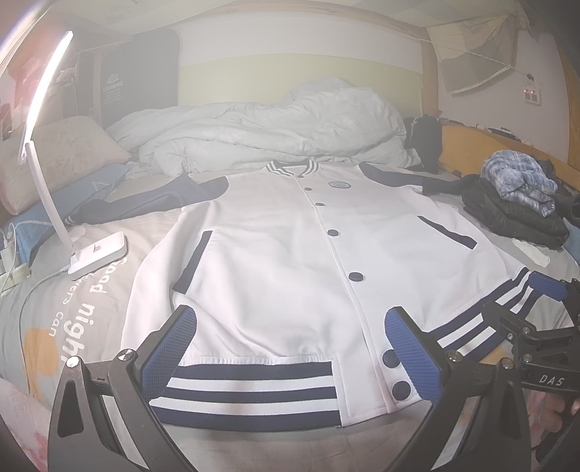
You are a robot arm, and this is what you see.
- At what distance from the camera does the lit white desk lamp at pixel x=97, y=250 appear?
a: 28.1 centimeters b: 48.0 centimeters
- a
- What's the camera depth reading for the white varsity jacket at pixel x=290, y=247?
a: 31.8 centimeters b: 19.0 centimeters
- a
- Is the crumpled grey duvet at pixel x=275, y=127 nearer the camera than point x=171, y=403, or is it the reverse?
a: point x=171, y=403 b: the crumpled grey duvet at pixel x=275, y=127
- a
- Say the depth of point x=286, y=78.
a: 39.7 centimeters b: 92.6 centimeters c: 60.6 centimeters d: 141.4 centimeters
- b
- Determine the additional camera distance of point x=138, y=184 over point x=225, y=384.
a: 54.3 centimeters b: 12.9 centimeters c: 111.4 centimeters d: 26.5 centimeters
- a
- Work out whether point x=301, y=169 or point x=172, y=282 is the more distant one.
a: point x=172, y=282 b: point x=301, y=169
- b
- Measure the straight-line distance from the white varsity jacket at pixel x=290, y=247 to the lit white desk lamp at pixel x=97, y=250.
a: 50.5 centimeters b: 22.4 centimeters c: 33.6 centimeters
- c
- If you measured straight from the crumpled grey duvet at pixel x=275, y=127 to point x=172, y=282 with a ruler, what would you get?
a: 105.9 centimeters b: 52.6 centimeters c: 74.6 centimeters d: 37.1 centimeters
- c
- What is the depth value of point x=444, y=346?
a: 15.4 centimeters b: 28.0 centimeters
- a
